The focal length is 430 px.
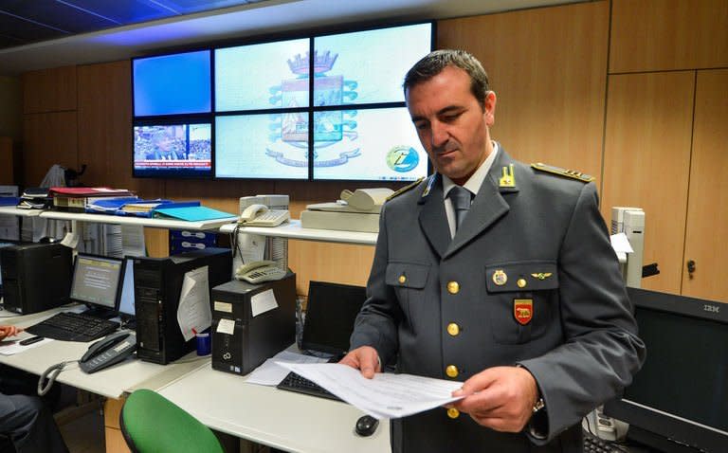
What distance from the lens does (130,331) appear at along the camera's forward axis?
6.97ft

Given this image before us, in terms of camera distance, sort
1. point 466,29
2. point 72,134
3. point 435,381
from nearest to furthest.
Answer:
1. point 435,381
2. point 466,29
3. point 72,134

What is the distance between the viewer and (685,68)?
253cm

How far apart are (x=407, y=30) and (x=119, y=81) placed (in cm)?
288

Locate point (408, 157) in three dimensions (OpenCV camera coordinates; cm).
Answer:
(30, -46, 293)

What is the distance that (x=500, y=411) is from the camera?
2.22ft

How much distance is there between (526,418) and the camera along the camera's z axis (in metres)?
0.68

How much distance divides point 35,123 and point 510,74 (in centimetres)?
480

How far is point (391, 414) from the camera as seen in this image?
24.8 inches

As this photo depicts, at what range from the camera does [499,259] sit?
0.88m

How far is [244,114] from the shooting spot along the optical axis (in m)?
3.36

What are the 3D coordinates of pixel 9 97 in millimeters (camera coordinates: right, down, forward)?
(-3999, -1462, 4910)

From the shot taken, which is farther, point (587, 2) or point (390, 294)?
point (587, 2)

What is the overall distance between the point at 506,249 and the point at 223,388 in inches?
47.5

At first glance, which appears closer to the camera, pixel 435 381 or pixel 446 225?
pixel 435 381

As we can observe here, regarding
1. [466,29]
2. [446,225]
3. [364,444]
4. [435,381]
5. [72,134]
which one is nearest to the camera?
[435,381]

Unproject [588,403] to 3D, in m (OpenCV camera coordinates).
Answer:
(0.38, 0.30, 0.73)

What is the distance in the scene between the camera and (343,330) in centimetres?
183

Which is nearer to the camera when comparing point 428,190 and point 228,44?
point 428,190

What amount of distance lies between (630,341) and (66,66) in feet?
17.5

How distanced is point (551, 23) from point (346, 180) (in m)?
1.66

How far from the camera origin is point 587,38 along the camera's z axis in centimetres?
267

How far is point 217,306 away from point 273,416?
1.64 ft
